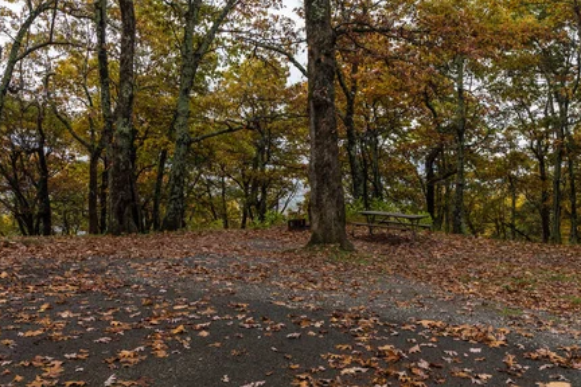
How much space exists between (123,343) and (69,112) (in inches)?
943

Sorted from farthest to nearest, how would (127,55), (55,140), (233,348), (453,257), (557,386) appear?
(55,140)
(127,55)
(453,257)
(233,348)
(557,386)

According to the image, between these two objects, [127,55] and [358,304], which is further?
[127,55]

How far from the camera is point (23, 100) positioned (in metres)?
24.6

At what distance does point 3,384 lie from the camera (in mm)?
4438

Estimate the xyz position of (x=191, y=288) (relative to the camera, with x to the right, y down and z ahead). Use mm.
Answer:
(-1745, 1702, 7899)

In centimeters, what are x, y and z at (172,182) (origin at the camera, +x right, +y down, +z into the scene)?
(-452, -43, 1735)

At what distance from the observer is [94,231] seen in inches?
873

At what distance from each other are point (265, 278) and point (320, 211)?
302cm

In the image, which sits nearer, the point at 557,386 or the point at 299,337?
the point at 557,386

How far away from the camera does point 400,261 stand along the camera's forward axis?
11199 millimetres

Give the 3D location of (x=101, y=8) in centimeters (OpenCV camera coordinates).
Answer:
(-697, -687, 1703)

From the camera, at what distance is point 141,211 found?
31.3 metres

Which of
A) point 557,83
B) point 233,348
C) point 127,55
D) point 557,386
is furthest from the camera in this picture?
point 557,83

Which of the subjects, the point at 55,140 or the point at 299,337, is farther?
the point at 55,140

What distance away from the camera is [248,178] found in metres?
30.7

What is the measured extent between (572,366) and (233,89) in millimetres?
23275

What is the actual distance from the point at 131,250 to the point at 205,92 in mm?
16349

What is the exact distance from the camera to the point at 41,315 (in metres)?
6.33

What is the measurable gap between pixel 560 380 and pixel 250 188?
30099mm

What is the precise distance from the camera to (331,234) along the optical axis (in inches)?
442

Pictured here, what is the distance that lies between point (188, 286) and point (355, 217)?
12103 mm

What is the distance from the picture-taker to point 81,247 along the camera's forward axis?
11.7 meters
